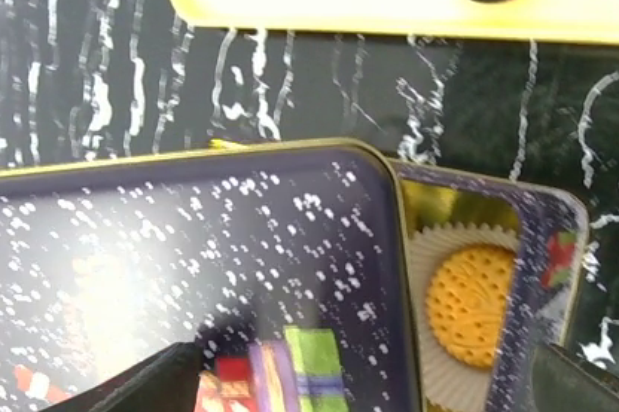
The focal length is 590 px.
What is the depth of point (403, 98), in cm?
26.4
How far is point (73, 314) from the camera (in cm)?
15.0
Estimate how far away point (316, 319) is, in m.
0.14
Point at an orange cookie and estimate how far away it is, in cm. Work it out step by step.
Position in the image: (467, 298)
Opposite edges: (453, 358), (479, 244)
Span in the image = √((479 − 453)² + (358 − 244)²) = 117 px
Real span ≈ 4.8 cm
Distance = focal length × real span ÷ span in the image = 590 × 4.8 ÷ 117 = 24.2 cm
